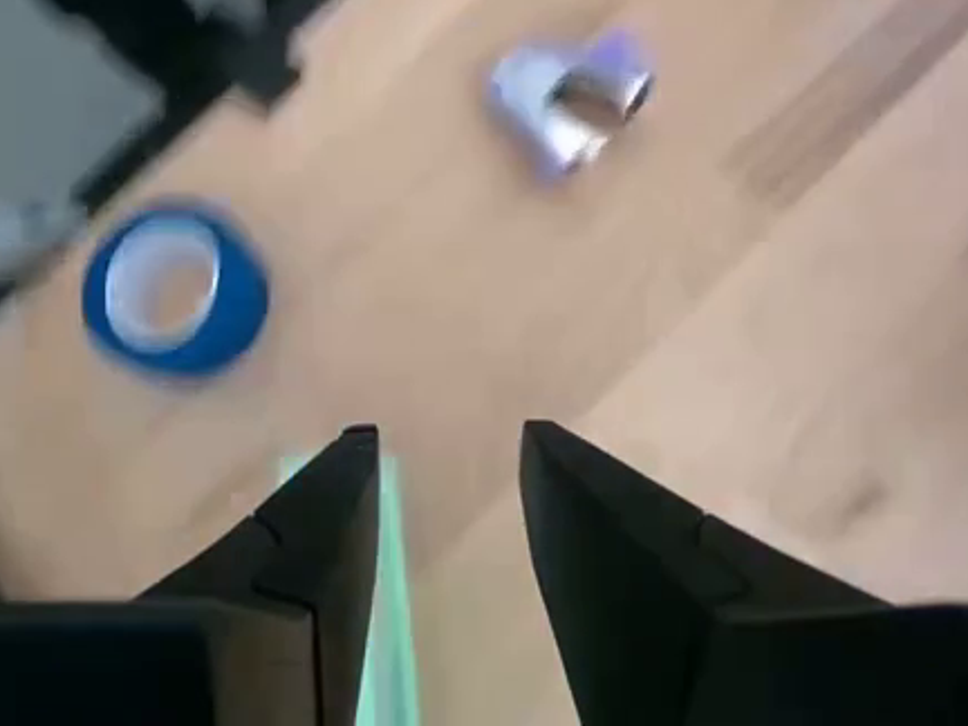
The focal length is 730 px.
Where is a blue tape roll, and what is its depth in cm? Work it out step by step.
Pixel: (173, 234)
Opposite edges: (114, 233), (236, 355)
Size in pixels = √((236 − 114)² + (355 − 233)²) = 173 px
Real size ≈ 6.2 cm
Depth = focal length × real size ÷ size in pixels = 730 × 6.2 ÷ 173 = 26.2 cm
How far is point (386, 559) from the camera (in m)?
0.228
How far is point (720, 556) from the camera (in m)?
0.065
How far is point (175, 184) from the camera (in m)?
0.288
